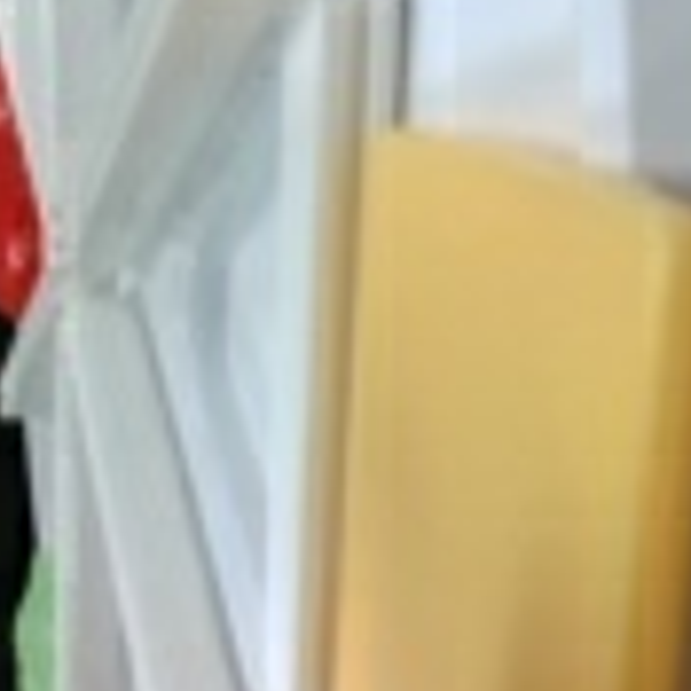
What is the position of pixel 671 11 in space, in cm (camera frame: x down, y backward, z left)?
(-1.7, -6.4, -1.7)

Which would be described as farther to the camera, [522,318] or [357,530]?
[357,530]

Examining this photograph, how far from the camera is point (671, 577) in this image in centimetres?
5.3

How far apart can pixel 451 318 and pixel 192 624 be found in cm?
7.5

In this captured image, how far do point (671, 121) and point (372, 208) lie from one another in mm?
46

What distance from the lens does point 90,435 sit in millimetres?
163

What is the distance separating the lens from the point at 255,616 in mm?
139

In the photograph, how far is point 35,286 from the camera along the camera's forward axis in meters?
0.28

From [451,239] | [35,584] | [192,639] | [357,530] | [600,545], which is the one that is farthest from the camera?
[35,584]

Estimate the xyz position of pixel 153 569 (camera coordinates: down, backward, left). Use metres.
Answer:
(0.028, -0.147, 0.024)

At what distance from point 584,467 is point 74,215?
0.389 ft

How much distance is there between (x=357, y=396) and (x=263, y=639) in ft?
0.13

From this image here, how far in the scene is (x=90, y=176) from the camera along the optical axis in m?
0.15

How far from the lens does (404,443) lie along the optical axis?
0.309 ft

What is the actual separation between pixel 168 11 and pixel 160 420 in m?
0.07

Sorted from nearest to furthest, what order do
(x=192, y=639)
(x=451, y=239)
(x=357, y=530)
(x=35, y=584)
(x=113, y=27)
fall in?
(x=451, y=239) < (x=357, y=530) < (x=192, y=639) < (x=113, y=27) < (x=35, y=584)

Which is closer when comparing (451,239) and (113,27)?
(451,239)

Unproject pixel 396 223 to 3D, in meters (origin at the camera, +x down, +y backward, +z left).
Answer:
(-0.010, -0.098, -0.004)

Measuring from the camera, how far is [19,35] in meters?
0.23

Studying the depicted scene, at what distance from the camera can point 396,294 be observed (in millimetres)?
98

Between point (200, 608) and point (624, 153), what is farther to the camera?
point (200, 608)

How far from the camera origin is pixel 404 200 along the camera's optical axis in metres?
0.10
